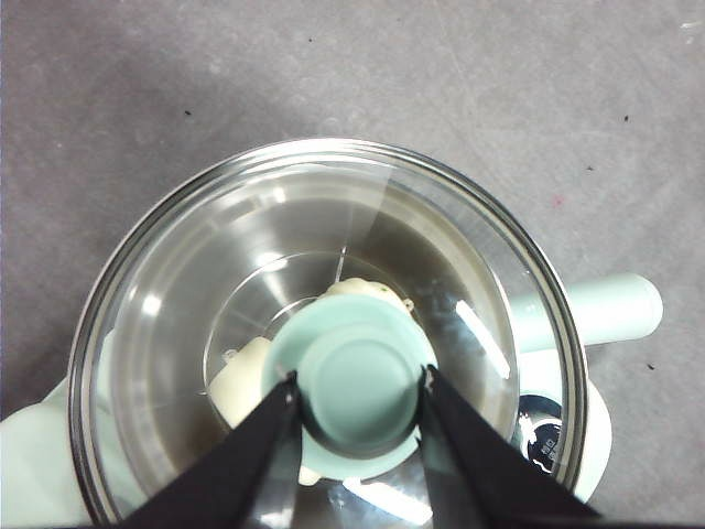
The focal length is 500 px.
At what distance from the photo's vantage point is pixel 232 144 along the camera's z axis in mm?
348

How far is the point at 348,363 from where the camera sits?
110mm

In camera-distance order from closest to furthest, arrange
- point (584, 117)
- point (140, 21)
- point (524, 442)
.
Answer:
point (524, 442) → point (140, 21) → point (584, 117)

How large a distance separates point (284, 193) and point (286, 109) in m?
0.208

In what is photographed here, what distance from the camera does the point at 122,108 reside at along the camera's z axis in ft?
1.129

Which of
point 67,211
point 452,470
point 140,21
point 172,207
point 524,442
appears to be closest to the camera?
point 452,470

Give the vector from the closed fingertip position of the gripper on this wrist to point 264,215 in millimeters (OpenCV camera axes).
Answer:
(-34, -47, 48)

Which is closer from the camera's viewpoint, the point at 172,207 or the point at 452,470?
the point at 452,470

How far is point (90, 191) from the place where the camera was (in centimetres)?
33.3

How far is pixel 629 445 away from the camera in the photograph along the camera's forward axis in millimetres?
343

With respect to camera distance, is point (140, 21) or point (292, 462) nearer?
point (292, 462)

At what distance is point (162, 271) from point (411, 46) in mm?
290

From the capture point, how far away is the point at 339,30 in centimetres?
37.1

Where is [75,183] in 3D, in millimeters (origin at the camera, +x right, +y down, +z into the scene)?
(-189, -54, 332)

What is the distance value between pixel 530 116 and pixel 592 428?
0.223 metres

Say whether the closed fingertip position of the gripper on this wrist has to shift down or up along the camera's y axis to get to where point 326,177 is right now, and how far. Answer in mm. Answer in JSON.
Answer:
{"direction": "up", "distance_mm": 59}

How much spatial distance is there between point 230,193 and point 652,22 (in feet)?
1.321

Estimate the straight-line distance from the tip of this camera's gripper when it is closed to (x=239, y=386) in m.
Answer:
0.065

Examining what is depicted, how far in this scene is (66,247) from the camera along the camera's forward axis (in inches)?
12.80

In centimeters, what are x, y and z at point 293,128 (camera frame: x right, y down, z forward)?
(-4.8, -9.7, 35.5)

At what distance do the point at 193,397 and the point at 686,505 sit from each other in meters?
0.348

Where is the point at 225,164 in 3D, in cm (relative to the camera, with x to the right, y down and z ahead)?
(-4.2, -3.1, 15.7)

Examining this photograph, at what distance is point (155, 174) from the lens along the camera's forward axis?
1.112ft

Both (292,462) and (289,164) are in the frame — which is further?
(289,164)

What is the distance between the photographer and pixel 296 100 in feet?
1.175

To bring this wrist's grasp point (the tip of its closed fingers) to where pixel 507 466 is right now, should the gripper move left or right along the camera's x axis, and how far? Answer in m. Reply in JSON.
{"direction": "right", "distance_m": 0.022}

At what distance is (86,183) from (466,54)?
0.935 feet
